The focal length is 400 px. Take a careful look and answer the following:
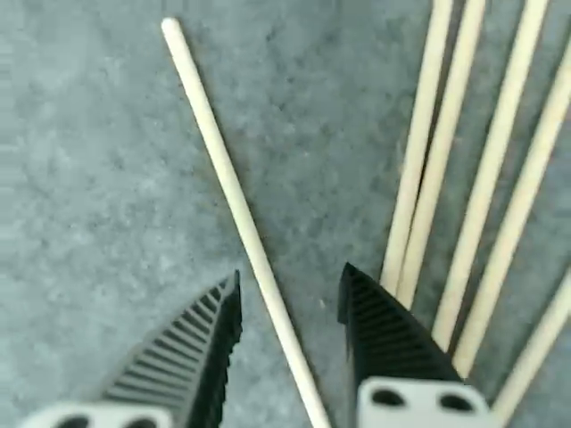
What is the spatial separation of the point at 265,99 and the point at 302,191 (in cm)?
3.5

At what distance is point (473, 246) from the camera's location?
14.3 cm

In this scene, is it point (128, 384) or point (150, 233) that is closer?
point (128, 384)

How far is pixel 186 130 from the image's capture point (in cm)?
14.4

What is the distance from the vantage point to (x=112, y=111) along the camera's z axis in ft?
0.472

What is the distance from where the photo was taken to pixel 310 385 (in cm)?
15.4

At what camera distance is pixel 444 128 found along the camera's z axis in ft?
0.448

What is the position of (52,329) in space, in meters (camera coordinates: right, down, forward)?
(-0.089, 0.048, 0.161)

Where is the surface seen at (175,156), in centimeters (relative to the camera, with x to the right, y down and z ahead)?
(-3.7, -1.9, 14.6)

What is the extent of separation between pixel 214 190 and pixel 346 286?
0.194ft

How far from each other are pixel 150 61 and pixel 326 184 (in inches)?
2.94

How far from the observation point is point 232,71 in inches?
5.50

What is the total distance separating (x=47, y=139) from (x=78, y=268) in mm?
49

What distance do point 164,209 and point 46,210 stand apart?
45 millimetres

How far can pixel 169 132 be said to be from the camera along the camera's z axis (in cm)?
14.4

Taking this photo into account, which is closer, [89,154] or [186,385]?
[186,385]

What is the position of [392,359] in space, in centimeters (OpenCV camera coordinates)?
(2.4, 3.2, 8.6)

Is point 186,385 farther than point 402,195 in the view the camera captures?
No

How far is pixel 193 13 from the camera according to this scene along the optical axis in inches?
5.38

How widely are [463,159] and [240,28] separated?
3.51 inches

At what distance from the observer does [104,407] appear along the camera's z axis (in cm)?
7.3
